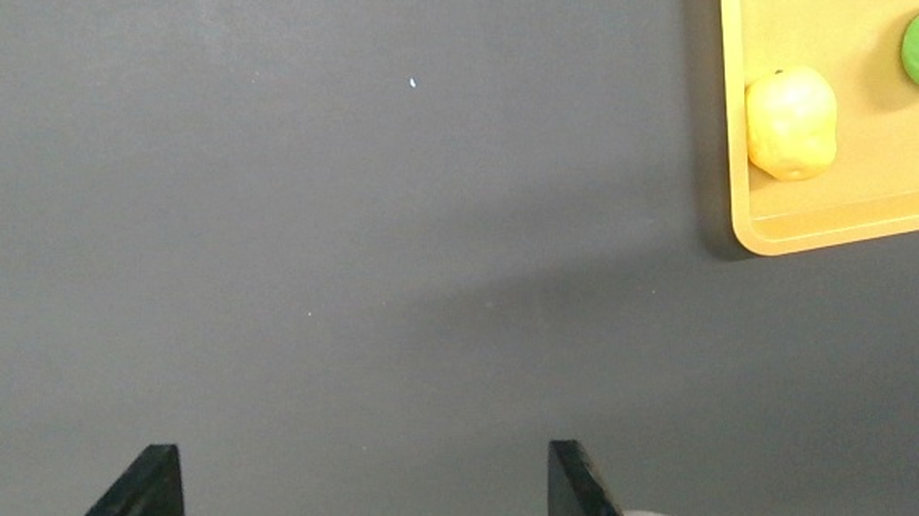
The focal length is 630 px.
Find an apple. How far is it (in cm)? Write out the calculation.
Location: (791, 102)
Opposite edges: (791, 67), (791, 180)
Apparent span = 180 − 67 = 113 px
Actual span ≈ 8.6 cm
Depth = focal length × actual span ÷ apparent span = 630 × 8.6 ÷ 113 = 47.9 cm
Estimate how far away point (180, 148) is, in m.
0.53
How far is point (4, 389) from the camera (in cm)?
58.5
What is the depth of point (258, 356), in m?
0.58
